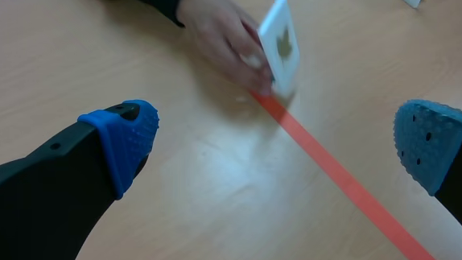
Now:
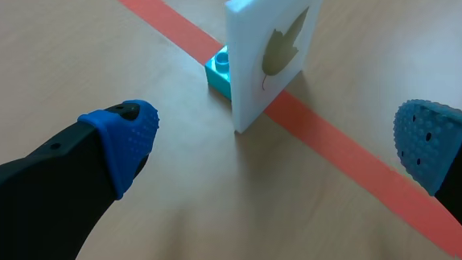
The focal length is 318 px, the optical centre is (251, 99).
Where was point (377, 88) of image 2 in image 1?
[353, 135]
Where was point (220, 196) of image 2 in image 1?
[260, 167]
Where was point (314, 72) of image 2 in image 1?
[320, 121]
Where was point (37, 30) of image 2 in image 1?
[187, 76]
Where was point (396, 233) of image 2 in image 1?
[344, 204]
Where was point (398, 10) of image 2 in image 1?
[377, 98]
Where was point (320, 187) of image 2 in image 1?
[310, 175]
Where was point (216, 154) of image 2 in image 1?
[262, 148]
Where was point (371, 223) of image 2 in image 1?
[332, 196]
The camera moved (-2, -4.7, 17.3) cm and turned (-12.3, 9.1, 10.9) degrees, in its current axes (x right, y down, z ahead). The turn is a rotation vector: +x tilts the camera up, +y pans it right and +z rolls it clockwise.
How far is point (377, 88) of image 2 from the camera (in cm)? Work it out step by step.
In image 1: (353, 135)
Lens distortion: small
Corrected for the turn = (353, 135) rotated by (12.3, -9.1, -10.9) degrees = (298, 52)
Shift in x = 298 − 377 = -79 px
Pixels from centre = 298 − 251 = 47 px
Depth = (focal length × move right − pixels from centre × move ahead) ÷ shift = (318 × (-2) − 47 × 17.3) ÷ (-79) = (-636 − 813.1) ÷ (-79) = -1449.1 ÷ (-79) = 18.3 cm
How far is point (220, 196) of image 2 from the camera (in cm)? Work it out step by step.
In image 1: (260, 167)
Lens distortion: small
Corrected for the turn = (260, 167) rotated by (12.3, -9.1, -10.9) degrees = (216, 100)
Shift in y = 100 − 196 = -96 px
Pixels from centre = 100 − 99 = 1 px
Depth = (focal length × move down − pixels from centre × move ahead) ÷ shift = (318 × (-4.7) − 1 × 17.3) ÷ (-96) = (-1494.6 − 17.3) ÷ (-96) = -1511.9 ÷ (-96) = 15.7 cm
